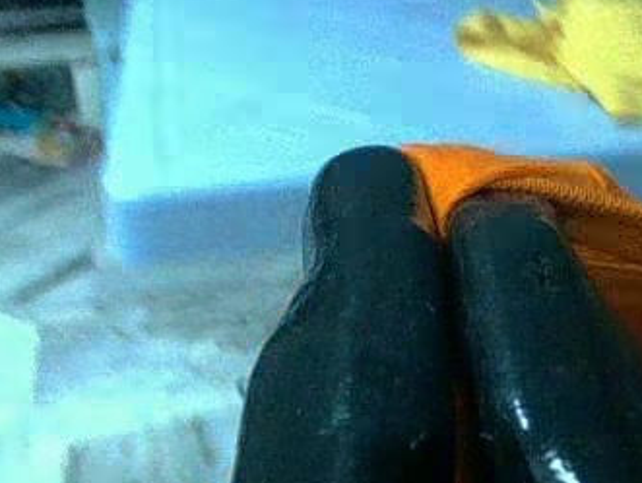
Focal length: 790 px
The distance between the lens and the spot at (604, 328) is 0.066 m.
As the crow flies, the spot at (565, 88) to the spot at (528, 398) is 0.515 m.
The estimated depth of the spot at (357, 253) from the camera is 0.073 m.
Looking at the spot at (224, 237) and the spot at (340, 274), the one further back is the spot at (224, 237).
